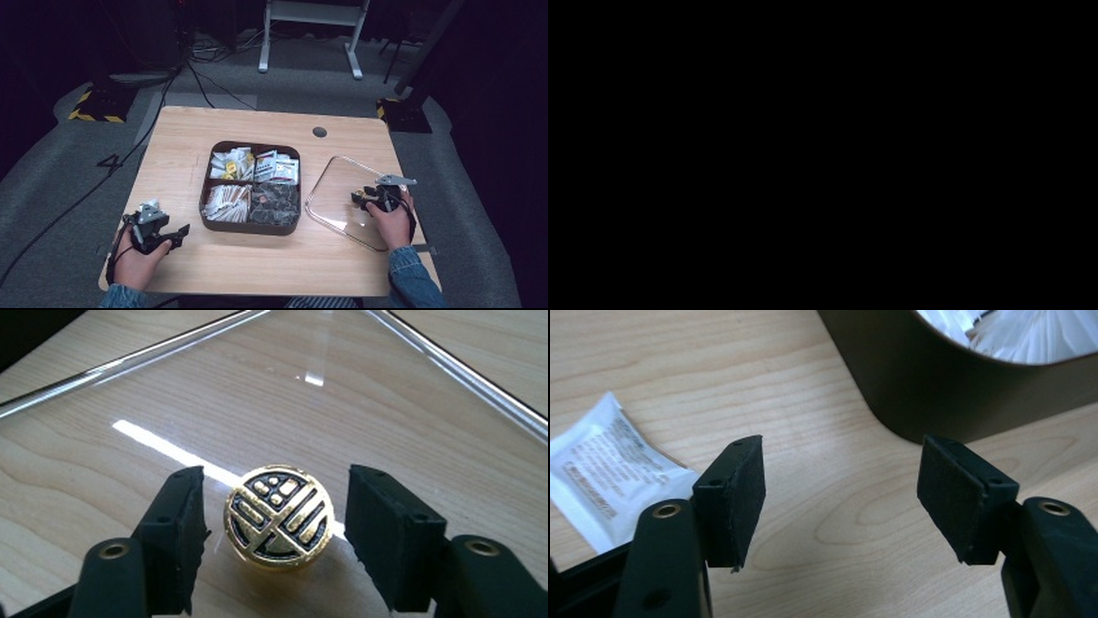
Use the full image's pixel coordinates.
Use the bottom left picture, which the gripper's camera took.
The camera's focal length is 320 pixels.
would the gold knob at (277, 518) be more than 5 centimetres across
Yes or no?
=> No.
